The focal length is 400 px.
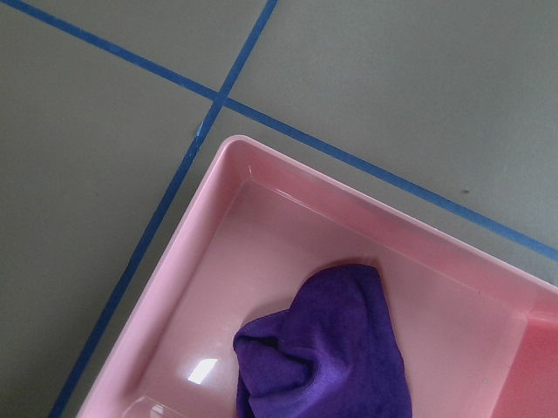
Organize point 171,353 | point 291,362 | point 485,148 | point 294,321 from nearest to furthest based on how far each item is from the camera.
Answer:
point 291,362
point 294,321
point 171,353
point 485,148

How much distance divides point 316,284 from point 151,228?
0.551 ft

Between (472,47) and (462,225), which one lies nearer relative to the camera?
(462,225)

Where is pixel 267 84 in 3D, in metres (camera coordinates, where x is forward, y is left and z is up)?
(0.412, 0.013, 0.127)

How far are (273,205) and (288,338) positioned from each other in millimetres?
126

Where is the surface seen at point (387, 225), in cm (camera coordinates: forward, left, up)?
(32.9, -8.8, -1.4)

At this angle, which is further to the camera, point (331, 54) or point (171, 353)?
point (331, 54)

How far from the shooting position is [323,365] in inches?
12.04

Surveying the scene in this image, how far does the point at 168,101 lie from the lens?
1.340 ft

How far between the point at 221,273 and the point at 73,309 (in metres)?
0.14

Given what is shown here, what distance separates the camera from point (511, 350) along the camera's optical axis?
1.241 feet

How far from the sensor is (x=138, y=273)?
1.265 ft

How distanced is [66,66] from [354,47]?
297 millimetres

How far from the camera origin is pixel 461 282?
1.257 ft

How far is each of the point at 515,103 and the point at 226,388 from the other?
0.40 metres

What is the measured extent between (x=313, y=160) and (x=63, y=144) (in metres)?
0.25

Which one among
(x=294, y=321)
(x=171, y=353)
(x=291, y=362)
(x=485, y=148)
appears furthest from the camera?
(x=485, y=148)

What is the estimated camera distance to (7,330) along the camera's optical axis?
1.235 ft

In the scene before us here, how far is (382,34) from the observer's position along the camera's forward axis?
1.384 ft

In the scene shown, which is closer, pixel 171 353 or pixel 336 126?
pixel 171 353

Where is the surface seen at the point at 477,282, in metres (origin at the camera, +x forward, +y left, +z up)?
(0.359, -0.176, -0.067)

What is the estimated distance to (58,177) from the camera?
0.40 metres

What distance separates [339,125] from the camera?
1.338 feet
